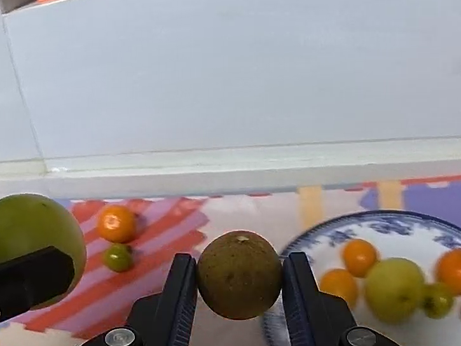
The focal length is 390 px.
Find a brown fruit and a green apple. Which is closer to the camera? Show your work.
Brown fruit: pixel (238, 267), depth ≈ 10.9 cm
Green apple: pixel (393, 284), depth ≈ 25.9 cm
Depths: 10.9 < 25.9
Closer to the camera: brown fruit
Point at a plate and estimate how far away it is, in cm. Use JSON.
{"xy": [415, 236], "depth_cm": 34.4}
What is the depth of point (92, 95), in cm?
40.3
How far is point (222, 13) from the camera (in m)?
0.35
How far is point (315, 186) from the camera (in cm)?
41.9
